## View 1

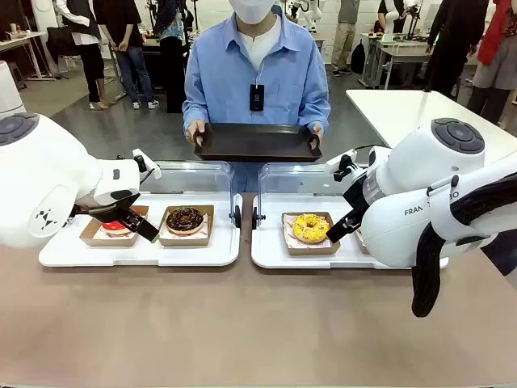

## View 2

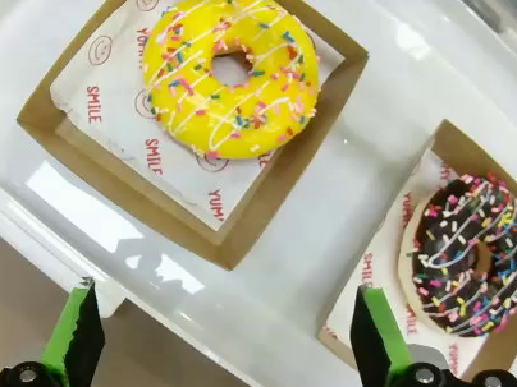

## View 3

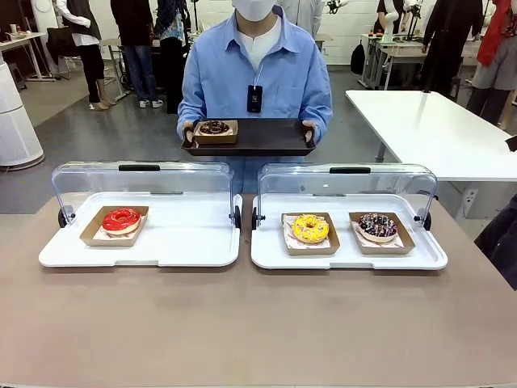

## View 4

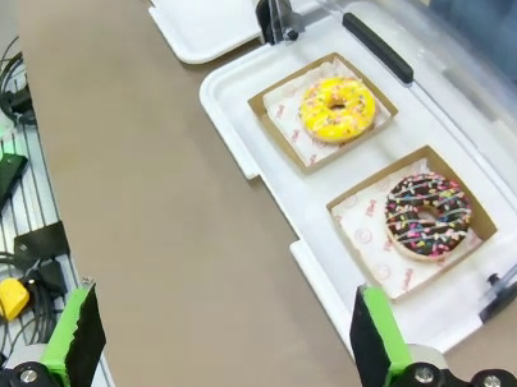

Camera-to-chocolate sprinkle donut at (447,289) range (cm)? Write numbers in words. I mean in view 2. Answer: Twenty-three centimetres.
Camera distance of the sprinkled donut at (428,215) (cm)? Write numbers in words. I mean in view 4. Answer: Forty-six centimetres.
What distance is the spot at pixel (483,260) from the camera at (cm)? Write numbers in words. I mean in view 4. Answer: Forty-six centimetres.
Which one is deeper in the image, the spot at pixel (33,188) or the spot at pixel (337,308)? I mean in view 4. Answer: The spot at pixel (33,188).
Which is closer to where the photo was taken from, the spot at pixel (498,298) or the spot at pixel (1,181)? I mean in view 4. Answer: The spot at pixel (498,298).
